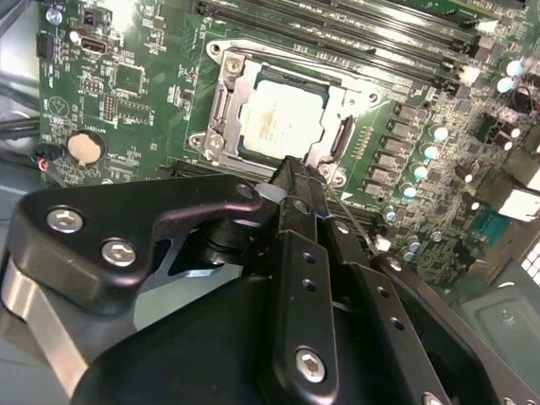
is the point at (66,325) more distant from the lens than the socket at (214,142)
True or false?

False

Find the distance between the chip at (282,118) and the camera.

217 millimeters

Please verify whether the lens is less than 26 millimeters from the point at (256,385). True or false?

False

